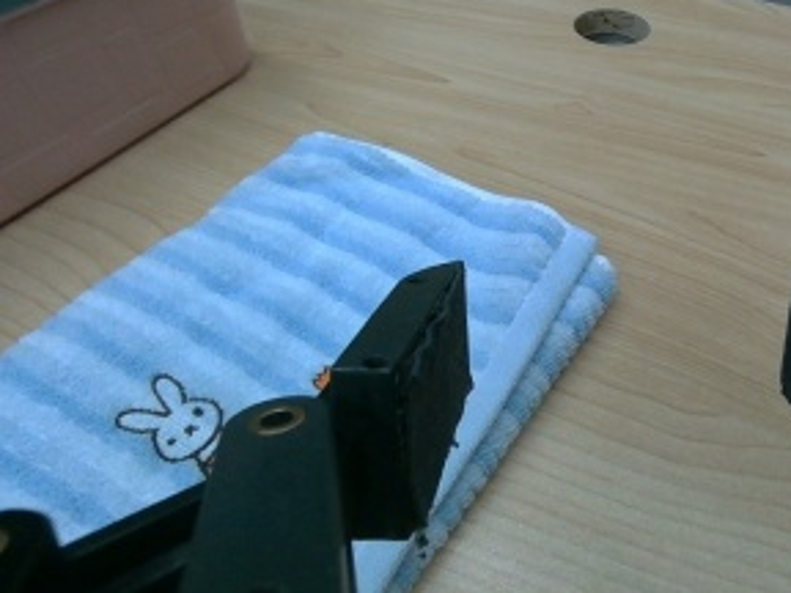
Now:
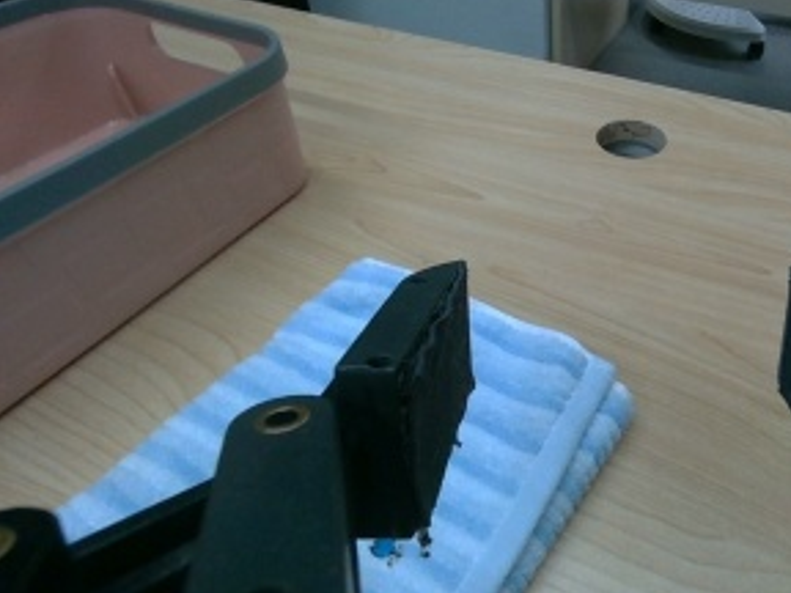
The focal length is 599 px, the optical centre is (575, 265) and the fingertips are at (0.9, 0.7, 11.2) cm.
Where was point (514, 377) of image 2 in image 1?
[484, 250]
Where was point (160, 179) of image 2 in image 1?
[64, 30]
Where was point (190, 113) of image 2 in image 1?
out of view
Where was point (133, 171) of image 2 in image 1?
[25, 12]
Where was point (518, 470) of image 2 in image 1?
[487, 342]
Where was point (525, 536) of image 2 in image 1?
[495, 409]
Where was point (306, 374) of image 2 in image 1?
[244, 247]
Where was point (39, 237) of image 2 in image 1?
out of view
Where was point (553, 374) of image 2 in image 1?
[527, 242]
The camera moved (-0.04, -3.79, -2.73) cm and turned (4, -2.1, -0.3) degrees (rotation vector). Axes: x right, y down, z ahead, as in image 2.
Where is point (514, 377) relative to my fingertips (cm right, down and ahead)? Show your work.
Same point in image 1: (484, 250)
Lens distortion: small
Corrected for the turn = (484, 250) rotated by (-4, 2.1, 0.3) degrees = (506, 291)
Shift in y = 291 - 377 = -86 px
Pixels from centre = 291 - 265 = 26 px
Depth = (focal length * move down - pixels from centre * move ahead) / shift = (599 * (-3.79) - 26 * (-2.73)) / (-86) = (-2270.21 - (-70.98)) / (-86) = -2199.23 / (-86) = 25.6 cm
Right of the camera = (x - centre x) * depth / focal length = (514 - 575) * 25.6 / 599 = -2.6 cm
Down from the camera = (y - centre y) * depth / focal length = (377 - 265) * 25.6 / 599 = 4.8 cm
From the fingertips = (right, down, depth) - fingertips = (-2.6, 4.8, 25.6) - (0.9, 0.7, 11.2) = (-3.5, 4.1, 14.4) cm
Would closing now pinch that exact spot? no
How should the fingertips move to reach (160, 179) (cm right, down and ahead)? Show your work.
Same point in image 1: (64, 30)
Lens distortion: small
Corrected for the turn = (64, 30) rotated by (-4, 2.1, 0.3) degrees = (113, 81)
Shift in y = 81 - 179 = -98 px
Pixels from centre = 81 - 265 = -184 px
Depth = (focal length * move down - pixels from centre * move ahead) / shift = (599 * (-3.79) - (-184) * (-2.73)) / (-98) = (-2270.21 - 502.32) / (-98) = -2772.53 / (-98) = 28.3 cm
Right of the camera: about -19.8 cm
Down from the camera: about -4.1 cm
From the fingertips = (right, down, depth) - fingertips = (-19.8, -4.1, 28.3) - (0.9, 0.7, 11.2) = (-20.7, -4.8, 17.1) cm
Would closing now pinch that exact spot? no
